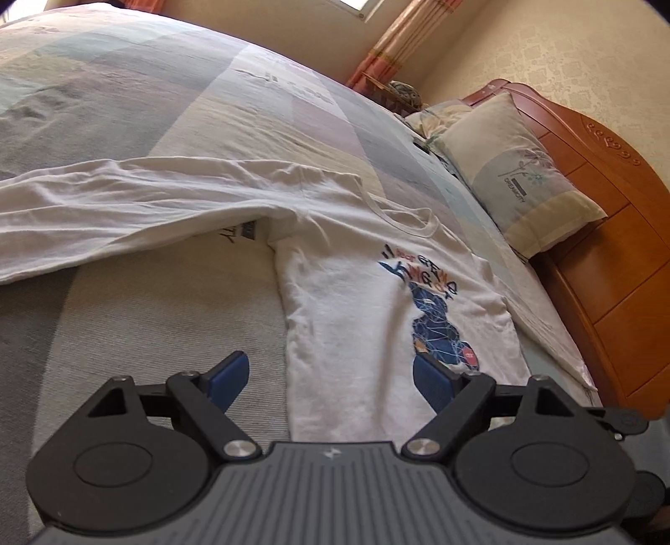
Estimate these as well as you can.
<question>Depth of pixel 303,533 from the viewer?</question>
<answer>Approximately 3.9 centimeters.</answer>
<question>need distance pixel 506,142 to pixel 303,533</question>
<answer>They're about 118.3 centimeters apart.</answer>
<question>From where the camera sits, does pixel 244,415 lie nearer than pixel 332,196? Yes or no?</question>
<answer>Yes.</answer>
<question>Give the depth of pixel 142,202 relative to the camera.</question>
<answer>Estimated at 22.1 centimeters.</answer>
